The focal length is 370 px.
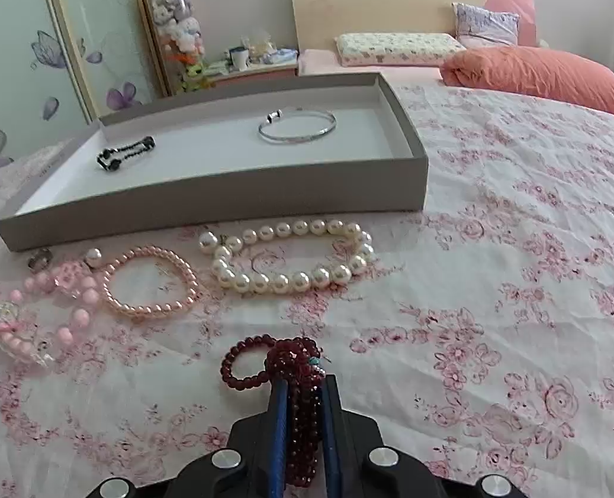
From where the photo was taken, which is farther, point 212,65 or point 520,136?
point 212,65

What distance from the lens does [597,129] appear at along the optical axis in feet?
1.048

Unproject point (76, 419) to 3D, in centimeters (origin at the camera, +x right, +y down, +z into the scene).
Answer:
(-10.4, 7.3, 12.6)

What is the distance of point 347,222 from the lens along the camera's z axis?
19.6cm

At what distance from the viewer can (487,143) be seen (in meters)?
0.275

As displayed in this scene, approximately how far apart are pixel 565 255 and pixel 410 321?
108mm

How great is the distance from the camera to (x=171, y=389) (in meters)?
0.136

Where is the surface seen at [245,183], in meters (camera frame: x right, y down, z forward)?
(-0.034, -0.037, 0.198)

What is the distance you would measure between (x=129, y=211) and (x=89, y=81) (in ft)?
5.287

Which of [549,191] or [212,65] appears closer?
[549,191]

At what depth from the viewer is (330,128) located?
0.303 m

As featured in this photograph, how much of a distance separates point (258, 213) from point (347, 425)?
0.492ft

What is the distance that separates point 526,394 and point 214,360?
130 millimetres

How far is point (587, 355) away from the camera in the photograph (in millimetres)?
122

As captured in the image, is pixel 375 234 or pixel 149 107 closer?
pixel 375 234

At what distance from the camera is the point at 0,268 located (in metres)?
0.229

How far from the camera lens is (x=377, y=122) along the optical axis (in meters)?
0.311
